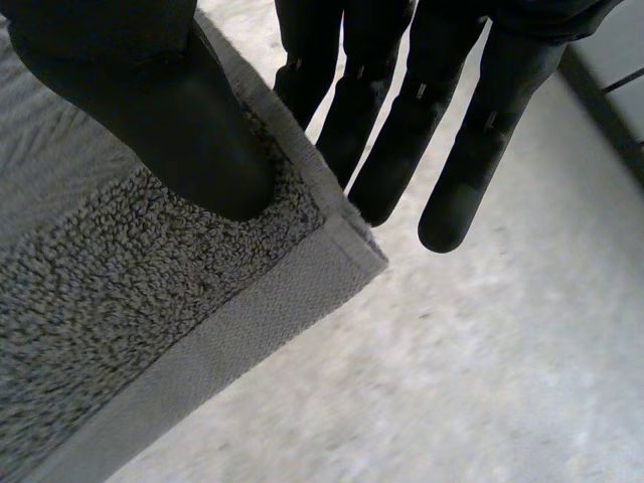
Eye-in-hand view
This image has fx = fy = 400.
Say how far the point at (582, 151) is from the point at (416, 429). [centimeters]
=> 84.7
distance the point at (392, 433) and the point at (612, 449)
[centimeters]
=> 51.1
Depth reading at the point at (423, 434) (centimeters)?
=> 56.6
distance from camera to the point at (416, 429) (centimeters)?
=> 56.4
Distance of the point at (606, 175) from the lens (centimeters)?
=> 102.2
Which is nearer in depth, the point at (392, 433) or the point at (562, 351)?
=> point at (392, 433)
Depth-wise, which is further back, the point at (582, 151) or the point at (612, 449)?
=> point at (582, 151)
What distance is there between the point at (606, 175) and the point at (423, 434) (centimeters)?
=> 87.4
